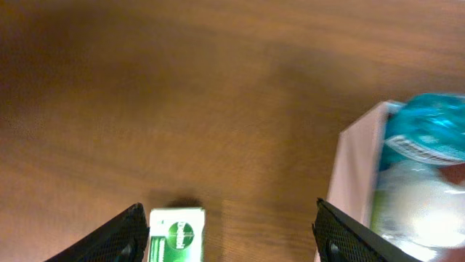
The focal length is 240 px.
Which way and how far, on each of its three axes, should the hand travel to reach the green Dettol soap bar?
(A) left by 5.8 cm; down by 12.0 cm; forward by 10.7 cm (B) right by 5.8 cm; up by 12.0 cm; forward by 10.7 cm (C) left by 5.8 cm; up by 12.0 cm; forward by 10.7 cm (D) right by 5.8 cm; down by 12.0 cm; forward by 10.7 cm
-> A
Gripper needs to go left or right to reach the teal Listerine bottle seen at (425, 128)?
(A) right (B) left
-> A
